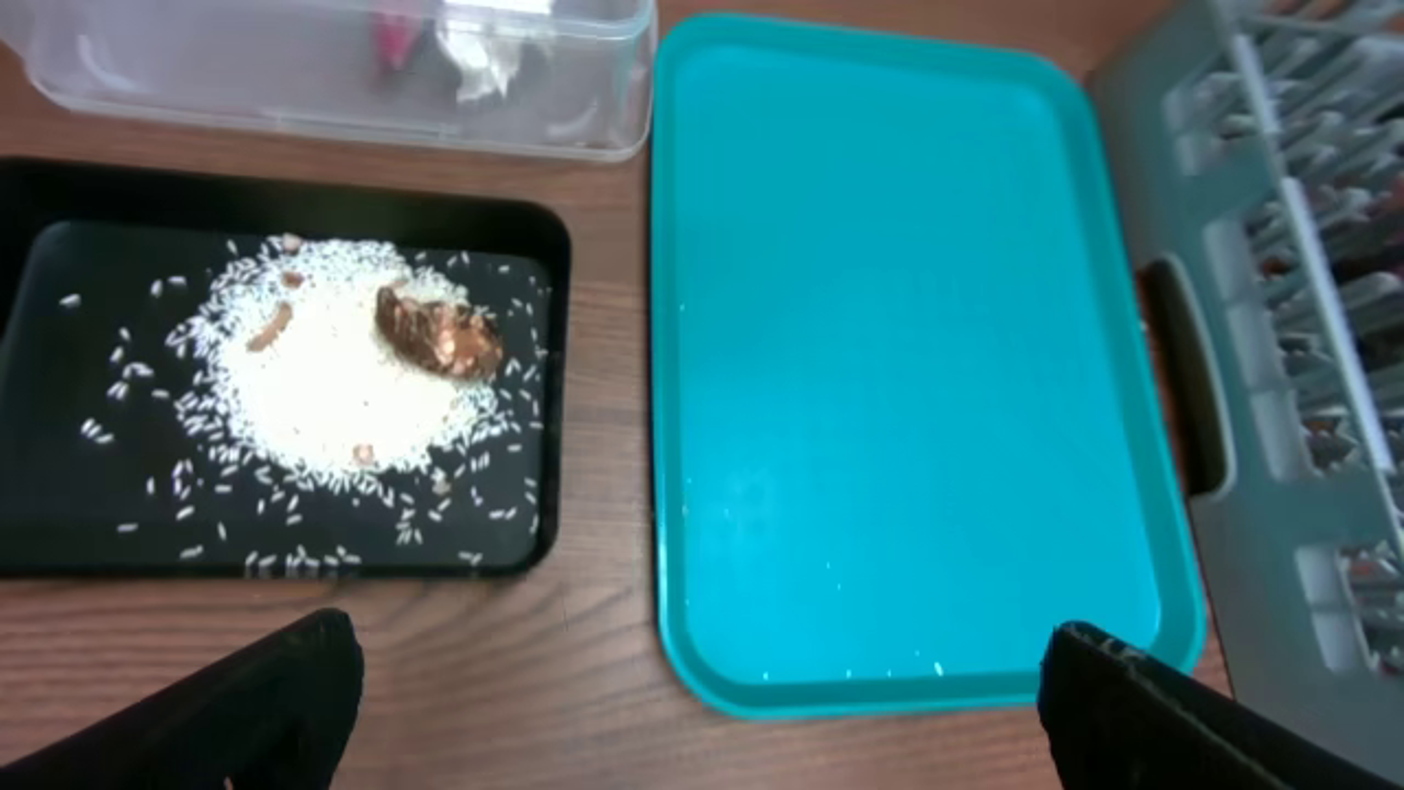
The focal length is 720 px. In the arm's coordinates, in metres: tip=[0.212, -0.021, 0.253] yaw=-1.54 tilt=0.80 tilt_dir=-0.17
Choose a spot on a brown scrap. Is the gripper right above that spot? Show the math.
Brown scrap: at (275, 325)
Where the gripper would land: (590, 636)
Error right in the picture ≈ -0.162 m
Error up in the picture ≈ 0.144 m
Picture right, in the arm's axes = (cos(yaw), sin(yaw)) = (cos(-1.54), sin(-1.54)) = (0.031, -1.000)
Picture up, in the arm's axes = (-sin(yaw), cos(yaw)) = (1.000, 0.031)
Move = error right × picture right + error up × picture up = -0.162 × (0.031, -1.000) + 0.144 × (1.000, 0.031) = (0.139, 0.166) m
Goal = tip + move = (0.212, -0.021) + (0.139, 0.166) = (0.351, 0.145) m
Distance to move = √(0.139² + 0.166²) = 0.217 m
Lined up (within 0.02 m)? 0.217 ≥ 0.02, so no
